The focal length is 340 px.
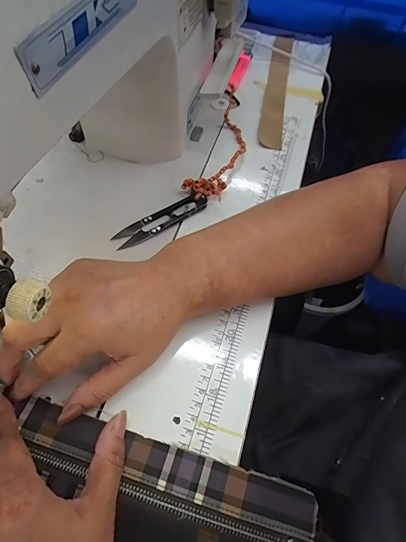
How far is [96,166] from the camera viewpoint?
0.378m

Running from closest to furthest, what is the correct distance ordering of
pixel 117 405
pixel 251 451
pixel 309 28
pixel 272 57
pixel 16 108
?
pixel 16 108, pixel 117 405, pixel 251 451, pixel 272 57, pixel 309 28

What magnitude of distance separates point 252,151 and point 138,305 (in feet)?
0.823

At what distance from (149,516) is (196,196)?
0.269 metres

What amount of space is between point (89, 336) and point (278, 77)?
454mm

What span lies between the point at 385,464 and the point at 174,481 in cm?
14.4

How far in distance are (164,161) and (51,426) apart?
0.281 m

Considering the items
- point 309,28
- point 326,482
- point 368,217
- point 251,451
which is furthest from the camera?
point 309,28

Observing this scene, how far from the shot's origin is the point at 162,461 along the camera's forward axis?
0.778 ft

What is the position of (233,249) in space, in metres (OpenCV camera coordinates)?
(0.024, -0.017, 0.271)

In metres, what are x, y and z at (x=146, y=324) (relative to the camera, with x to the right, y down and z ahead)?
(-0.040, 0.038, 0.241)

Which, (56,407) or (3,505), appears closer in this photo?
(3,505)

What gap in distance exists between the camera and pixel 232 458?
0.792 ft

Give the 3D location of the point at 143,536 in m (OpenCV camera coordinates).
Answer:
(-0.037, 0.167, 0.216)

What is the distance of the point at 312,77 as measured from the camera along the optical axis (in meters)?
0.491

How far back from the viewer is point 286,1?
52.9 cm

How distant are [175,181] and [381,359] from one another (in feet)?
1.200

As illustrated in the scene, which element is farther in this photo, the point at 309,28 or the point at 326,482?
the point at 309,28

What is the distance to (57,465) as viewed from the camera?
234mm

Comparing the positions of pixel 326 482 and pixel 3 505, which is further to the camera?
pixel 326 482

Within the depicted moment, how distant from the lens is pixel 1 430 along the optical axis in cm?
22.3

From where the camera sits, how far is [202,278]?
0.854 ft

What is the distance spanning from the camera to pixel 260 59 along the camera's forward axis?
0.494 m
